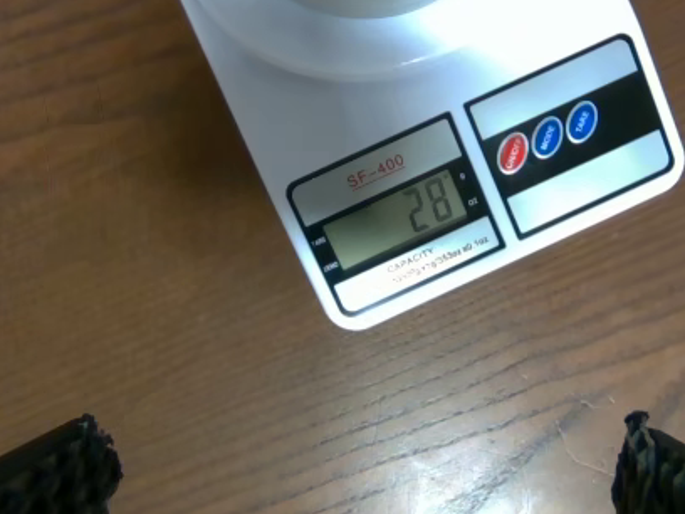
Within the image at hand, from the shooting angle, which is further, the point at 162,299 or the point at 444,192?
the point at 162,299

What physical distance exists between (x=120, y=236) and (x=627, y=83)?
0.207m

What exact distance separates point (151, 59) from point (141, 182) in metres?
0.050

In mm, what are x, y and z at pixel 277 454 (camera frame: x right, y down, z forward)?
(-26, 81, 223)

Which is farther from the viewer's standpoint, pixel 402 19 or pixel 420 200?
pixel 420 200

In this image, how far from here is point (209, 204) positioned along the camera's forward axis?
0.739 feet

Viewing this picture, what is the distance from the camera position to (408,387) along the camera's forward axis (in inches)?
8.71

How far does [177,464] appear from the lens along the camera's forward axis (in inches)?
8.86

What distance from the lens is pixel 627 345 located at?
8.56 inches

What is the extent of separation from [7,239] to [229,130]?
101 mm

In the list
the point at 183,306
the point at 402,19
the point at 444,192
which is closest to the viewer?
the point at 402,19

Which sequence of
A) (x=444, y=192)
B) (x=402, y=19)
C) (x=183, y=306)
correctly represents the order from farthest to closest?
(x=183, y=306)
(x=444, y=192)
(x=402, y=19)

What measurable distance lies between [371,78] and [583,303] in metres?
0.123

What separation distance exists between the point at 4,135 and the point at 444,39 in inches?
7.08

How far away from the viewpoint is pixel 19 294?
0.228 m

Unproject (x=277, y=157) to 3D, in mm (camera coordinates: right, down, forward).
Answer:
(-23, -37, 202)

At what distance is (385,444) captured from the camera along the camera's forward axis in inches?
8.72

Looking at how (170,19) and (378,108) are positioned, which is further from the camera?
(170,19)

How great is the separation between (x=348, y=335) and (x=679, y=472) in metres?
0.152

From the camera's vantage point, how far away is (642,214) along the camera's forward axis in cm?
21.7

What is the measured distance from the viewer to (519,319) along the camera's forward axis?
21.9 centimetres

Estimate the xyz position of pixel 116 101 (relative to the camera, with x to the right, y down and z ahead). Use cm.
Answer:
(-9.2, -6.3, 22.7)

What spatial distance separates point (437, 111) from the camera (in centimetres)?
20.0
